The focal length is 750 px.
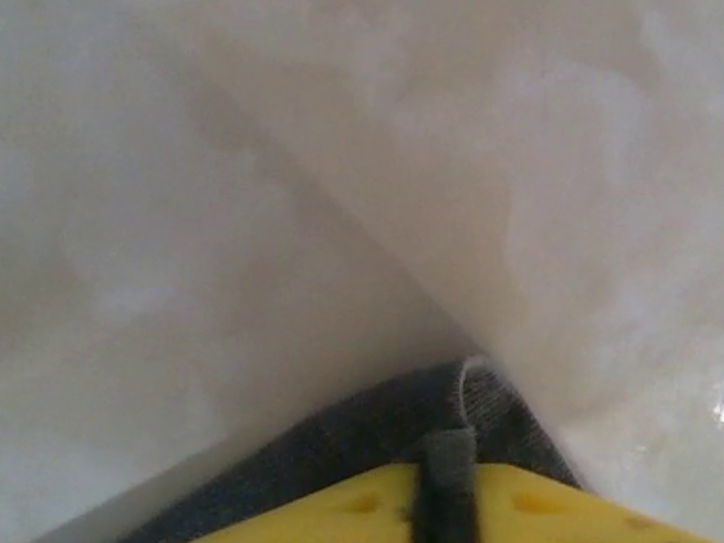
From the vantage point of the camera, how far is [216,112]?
8.9 centimetres

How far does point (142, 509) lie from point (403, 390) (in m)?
0.040

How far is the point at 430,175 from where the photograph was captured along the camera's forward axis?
9.0 centimetres

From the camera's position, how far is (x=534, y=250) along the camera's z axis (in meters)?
0.093

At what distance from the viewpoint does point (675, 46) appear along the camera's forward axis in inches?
3.28

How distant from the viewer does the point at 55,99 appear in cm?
9.0

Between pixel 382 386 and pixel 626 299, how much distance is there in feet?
0.111

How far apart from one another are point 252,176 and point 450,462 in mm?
41

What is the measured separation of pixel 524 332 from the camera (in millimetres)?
97

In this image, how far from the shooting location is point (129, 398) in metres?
0.102

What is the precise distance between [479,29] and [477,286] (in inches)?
1.26

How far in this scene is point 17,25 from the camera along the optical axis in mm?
87

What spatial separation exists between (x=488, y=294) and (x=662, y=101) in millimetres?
32

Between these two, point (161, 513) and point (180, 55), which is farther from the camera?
point (161, 513)

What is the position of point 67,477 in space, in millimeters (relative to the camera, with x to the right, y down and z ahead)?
(-39, 28, 107)

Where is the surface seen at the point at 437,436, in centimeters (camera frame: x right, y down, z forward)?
(0.9, 1.9, 9.0)

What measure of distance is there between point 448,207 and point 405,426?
3.0 centimetres

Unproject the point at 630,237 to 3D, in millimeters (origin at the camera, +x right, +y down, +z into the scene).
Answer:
(34, -4, 91)

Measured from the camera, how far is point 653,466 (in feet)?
0.336
